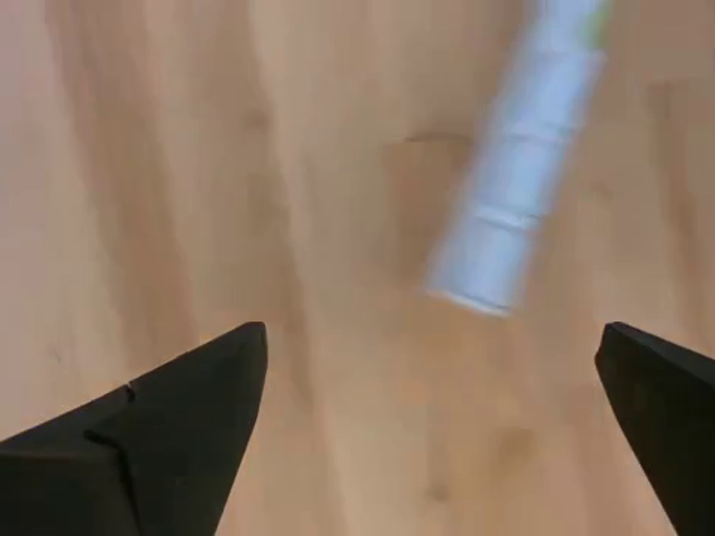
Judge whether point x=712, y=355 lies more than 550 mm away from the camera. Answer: No
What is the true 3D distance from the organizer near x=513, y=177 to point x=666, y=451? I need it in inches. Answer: approx 6.6 in
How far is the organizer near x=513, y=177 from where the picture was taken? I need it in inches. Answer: It's about 9.0 in away.
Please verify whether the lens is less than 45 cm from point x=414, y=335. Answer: Yes
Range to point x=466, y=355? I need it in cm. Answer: I'd say 22.8 cm.
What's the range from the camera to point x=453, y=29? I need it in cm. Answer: Maybe 22.7 cm.
